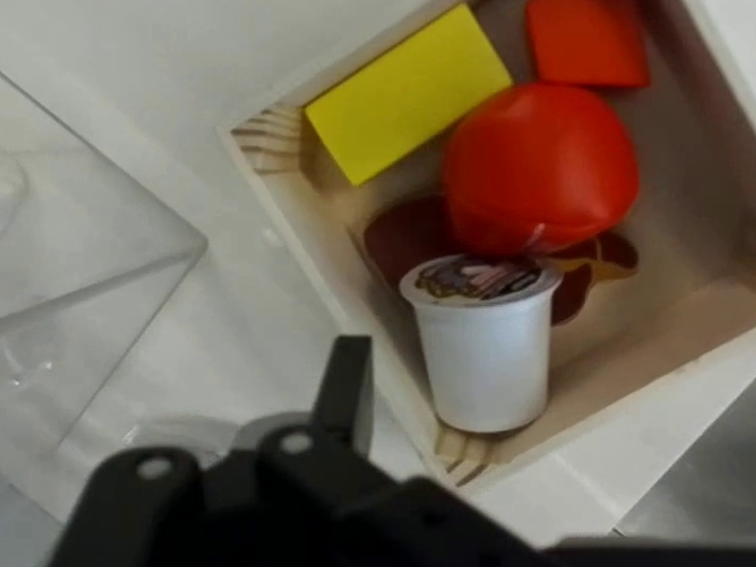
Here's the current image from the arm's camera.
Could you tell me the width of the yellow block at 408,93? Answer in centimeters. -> About 2.9 centimeters.
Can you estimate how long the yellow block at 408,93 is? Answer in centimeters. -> About 6.0 centimeters.
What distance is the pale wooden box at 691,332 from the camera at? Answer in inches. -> About 9.6 inches.
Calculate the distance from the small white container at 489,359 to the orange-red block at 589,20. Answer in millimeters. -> About 101 millimeters.
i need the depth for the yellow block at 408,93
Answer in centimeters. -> About 24.2 centimeters.
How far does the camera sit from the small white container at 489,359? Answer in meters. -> About 0.230 meters.
